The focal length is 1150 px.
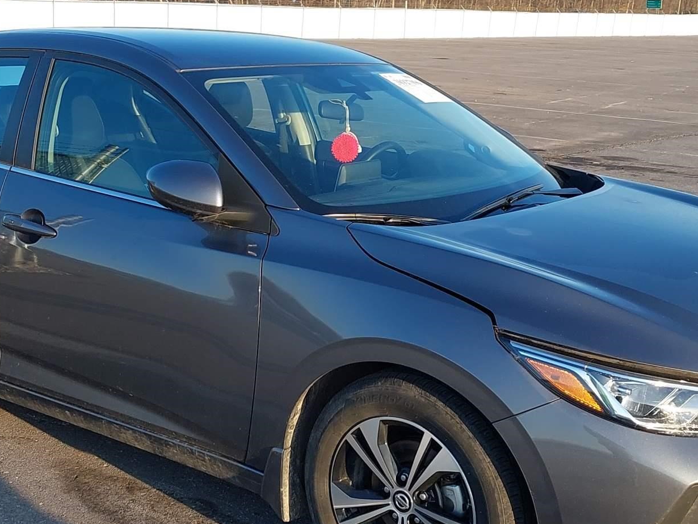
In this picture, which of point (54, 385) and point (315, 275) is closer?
point (315, 275)

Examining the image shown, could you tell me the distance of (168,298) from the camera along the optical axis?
151 inches

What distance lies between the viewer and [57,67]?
441cm

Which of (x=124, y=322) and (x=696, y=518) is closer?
(x=696, y=518)

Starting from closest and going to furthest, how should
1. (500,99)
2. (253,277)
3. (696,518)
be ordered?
(696,518)
(253,277)
(500,99)

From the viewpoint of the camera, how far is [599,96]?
25551 mm

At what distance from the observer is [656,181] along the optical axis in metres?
12.6

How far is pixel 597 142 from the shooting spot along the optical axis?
16.6 meters

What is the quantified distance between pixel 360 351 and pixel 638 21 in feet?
267

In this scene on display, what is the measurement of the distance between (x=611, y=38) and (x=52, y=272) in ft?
227

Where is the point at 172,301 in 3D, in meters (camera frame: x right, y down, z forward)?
(-0.59, 0.13, 3.82)

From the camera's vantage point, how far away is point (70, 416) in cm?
429

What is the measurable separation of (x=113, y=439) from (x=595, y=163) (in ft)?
35.4

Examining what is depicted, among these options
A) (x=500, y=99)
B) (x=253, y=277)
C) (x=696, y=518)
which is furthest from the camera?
(x=500, y=99)

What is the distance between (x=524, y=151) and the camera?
5006 mm

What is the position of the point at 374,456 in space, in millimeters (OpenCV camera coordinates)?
(78, 588, 3482)

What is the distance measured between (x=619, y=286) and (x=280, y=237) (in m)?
1.05

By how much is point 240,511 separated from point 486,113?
1601 cm

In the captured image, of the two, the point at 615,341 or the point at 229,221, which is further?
the point at 229,221

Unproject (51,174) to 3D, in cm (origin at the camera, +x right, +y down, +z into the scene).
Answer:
(-112, -33, 428)

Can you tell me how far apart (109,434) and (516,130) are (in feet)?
45.6

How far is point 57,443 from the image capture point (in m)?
4.79

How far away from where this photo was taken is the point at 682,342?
3188 mm
